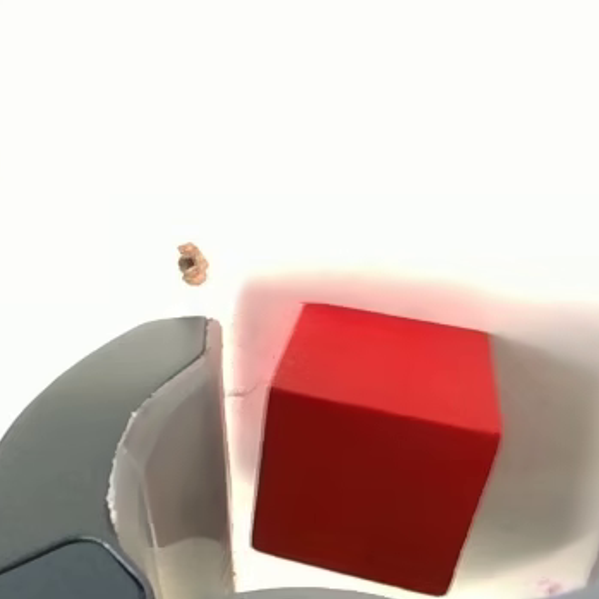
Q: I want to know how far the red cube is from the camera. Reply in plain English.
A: The distance from the camera to the red cube comes out to 11.7 centimetres.
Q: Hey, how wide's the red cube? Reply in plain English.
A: The real width of the red cube is roughly 3.9 centimetres.
